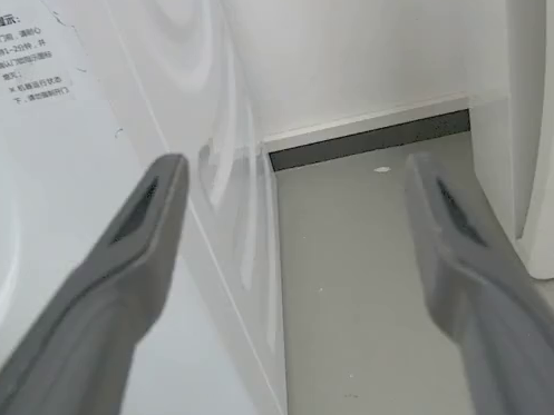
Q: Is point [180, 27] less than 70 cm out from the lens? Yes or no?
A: Yes
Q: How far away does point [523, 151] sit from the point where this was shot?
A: 55.4 cm
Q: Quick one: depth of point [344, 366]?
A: 64.2 cm
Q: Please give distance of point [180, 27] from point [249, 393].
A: 31.3 cm
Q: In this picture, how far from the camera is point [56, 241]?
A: 34.3 cm
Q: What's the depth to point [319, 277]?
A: 75.2 cm
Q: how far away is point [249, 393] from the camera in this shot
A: 46.0 cm
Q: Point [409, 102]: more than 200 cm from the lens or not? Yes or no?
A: No
